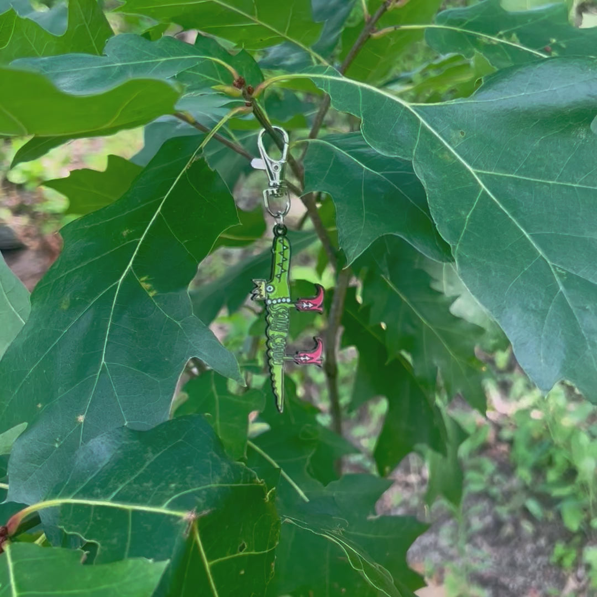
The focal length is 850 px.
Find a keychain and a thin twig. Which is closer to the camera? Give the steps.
Keychain: at (282, 277), depth ≈ 32.4 cm
Thin twig: at (332, 347), depth ≈ 42.5 cm
Depths: 32.4 < 42.5
Answer: keychain
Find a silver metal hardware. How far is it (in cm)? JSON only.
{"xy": [273, 174], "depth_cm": 31.6}
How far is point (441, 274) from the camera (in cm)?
43.0
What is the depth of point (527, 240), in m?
0.272
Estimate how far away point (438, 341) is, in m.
0.423
